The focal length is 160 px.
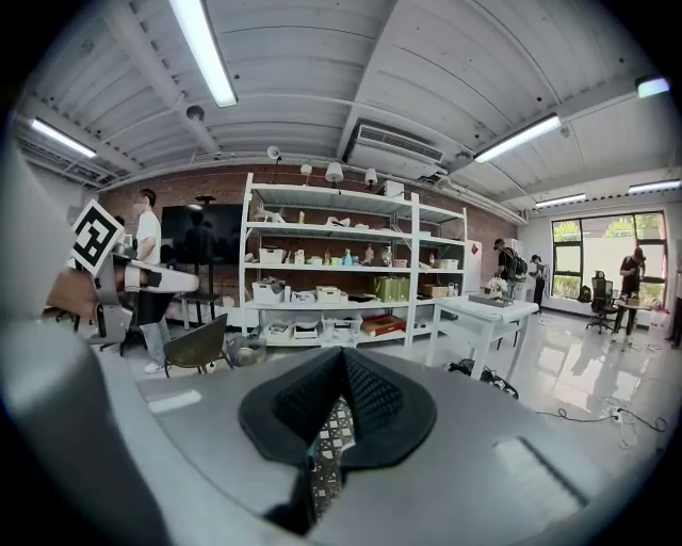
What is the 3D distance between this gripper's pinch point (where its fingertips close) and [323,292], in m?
1.60

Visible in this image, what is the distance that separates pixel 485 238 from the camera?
2.97 metres

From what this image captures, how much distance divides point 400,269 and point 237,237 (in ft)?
6.31

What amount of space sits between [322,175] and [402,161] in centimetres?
118.2

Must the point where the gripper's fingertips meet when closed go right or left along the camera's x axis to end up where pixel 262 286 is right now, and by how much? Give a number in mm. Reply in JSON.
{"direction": "left", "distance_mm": 797}

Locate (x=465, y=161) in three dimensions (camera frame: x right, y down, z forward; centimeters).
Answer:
(187.8, -167.1, 186.0)

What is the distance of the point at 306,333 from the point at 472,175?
3858 mm

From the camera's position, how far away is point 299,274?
7.183ft

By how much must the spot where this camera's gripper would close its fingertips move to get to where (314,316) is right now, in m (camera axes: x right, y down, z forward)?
(-0.369, 0.553, 1.889)

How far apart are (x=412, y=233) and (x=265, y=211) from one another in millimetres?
1714

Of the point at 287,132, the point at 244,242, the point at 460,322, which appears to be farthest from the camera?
the point at 287,132

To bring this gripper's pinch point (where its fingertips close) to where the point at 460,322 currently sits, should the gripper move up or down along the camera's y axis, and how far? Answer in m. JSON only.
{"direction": "down", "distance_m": 0.419}

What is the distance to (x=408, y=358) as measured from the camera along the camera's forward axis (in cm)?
161.1

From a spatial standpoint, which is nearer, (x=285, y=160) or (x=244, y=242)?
(x=244, y=242)

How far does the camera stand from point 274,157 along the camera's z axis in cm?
149.1

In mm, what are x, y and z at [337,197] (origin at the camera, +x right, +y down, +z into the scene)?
(-82, -841, 1798)

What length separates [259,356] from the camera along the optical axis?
1.35 meters

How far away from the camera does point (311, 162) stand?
2.04m

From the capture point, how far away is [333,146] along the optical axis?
2.11 m

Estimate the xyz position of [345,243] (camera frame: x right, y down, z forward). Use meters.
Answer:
(0.023, -0.367, 2.294)

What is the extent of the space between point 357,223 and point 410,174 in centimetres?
121.6

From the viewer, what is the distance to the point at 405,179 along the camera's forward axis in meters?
2.33

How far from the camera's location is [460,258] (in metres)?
2.16

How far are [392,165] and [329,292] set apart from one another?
79.70 inches

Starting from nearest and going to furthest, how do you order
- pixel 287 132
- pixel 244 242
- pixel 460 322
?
pixel 460 322 → pixel 244 242 → pixel 287 132

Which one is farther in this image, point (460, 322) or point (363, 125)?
point (363, 125)
